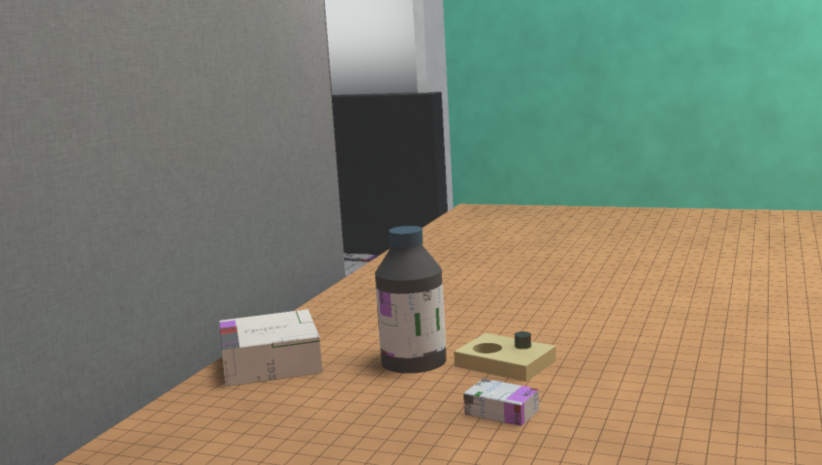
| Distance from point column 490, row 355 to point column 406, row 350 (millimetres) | 74 |
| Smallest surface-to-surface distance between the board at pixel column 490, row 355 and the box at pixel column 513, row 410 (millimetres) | 47 |
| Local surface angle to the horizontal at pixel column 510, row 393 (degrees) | 0 |
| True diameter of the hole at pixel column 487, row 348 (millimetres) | 27 |
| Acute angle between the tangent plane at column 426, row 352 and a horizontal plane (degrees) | 89 |
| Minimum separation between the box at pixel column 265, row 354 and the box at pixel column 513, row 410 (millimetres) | 159 |
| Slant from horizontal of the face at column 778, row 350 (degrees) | 0 |
